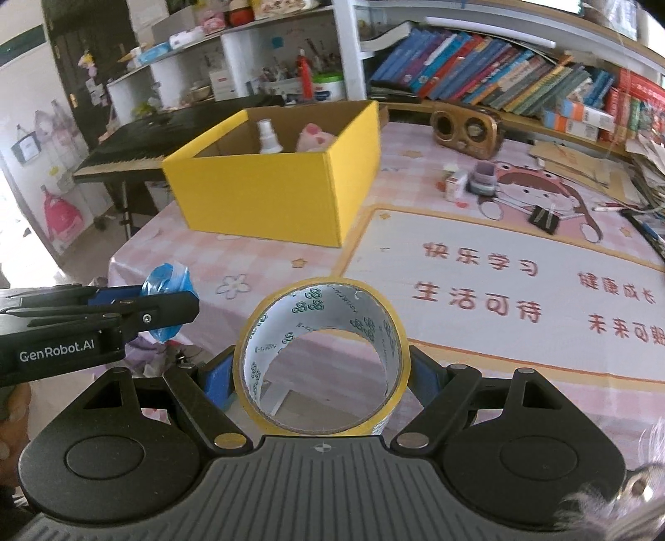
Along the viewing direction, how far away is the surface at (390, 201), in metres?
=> 0.414 m
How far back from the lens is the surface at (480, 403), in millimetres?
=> 79 mm
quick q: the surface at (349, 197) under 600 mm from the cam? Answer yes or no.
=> yes
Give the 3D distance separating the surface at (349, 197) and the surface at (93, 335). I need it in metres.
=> 0.308 m
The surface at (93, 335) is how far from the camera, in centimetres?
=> 10.5 cm
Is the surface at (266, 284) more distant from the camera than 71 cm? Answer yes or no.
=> no
